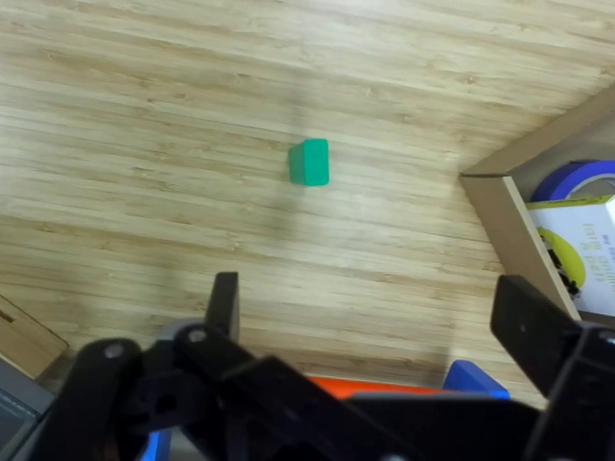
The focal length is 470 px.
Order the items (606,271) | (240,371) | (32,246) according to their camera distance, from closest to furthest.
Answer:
(240,371), (606,271), (32,246)

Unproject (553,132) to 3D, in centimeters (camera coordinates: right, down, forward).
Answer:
(18.5, -7.4, 36.6)

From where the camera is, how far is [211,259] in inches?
15.26

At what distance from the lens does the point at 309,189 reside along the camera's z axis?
0.389m

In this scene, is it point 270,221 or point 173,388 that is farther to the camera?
point 270,221

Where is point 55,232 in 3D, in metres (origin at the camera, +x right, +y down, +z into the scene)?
(-0.203, 0.001, 0.369)

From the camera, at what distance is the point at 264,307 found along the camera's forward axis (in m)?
0.399

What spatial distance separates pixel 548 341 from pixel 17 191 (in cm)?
37.8

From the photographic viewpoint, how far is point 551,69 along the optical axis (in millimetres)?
400

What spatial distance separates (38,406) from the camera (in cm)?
29.7

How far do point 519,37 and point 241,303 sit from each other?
316mm

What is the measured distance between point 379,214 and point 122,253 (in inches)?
8.47

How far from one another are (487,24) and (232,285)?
1.144 feet

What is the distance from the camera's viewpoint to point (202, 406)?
0.115 metres

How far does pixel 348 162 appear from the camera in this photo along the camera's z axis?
15.33 inches

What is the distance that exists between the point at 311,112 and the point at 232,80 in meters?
0.067

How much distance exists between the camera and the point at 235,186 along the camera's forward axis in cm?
38.1

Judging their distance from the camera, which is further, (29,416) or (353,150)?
(353,150)

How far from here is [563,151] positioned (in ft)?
1.320

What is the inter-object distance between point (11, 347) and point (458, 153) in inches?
14.84

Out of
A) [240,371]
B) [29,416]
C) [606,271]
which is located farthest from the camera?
[606,271]

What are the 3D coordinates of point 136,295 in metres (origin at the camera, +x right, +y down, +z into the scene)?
(-0.143, 0.054, 0.385)

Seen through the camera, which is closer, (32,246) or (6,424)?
(6,424)
